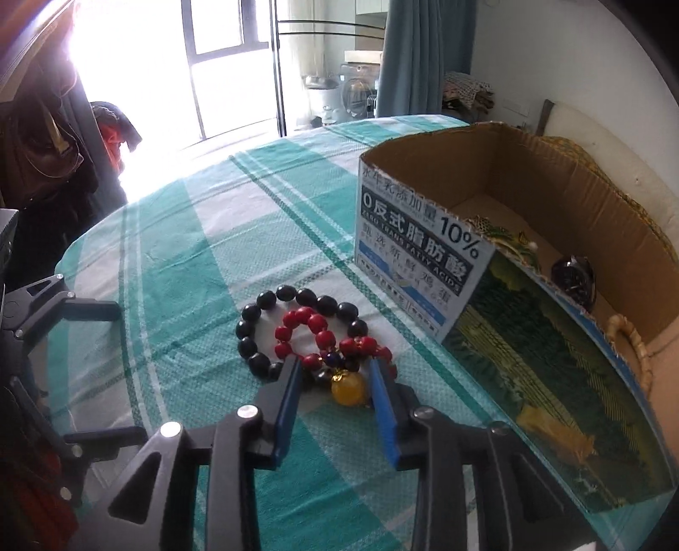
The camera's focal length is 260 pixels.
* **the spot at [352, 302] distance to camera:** 0.17 meters
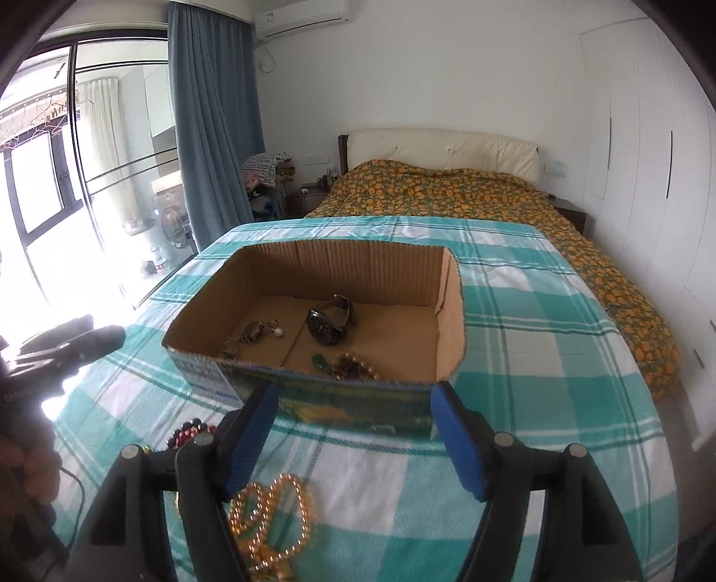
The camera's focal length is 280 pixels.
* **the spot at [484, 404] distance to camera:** 0.24 meters
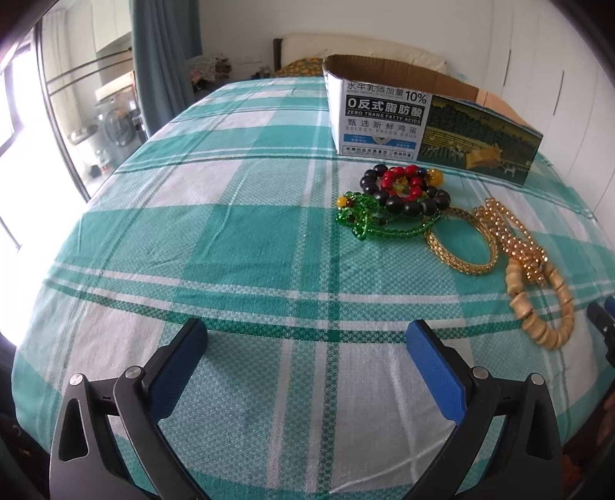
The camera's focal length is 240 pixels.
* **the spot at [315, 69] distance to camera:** 1.58 meters
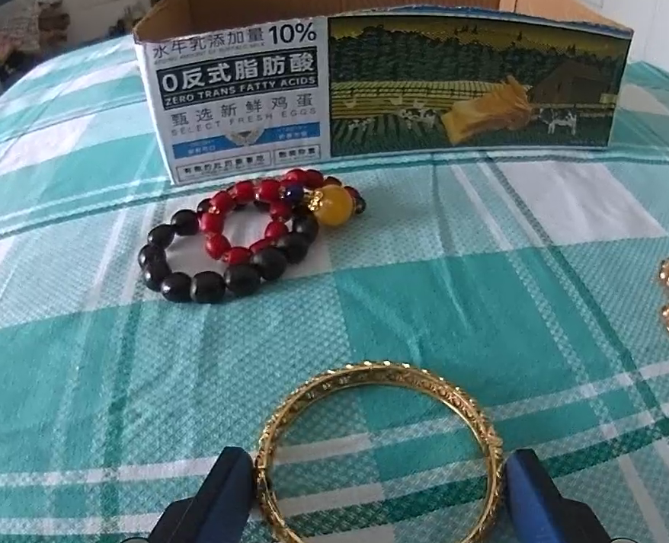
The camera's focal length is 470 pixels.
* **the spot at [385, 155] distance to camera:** 0.25 meters
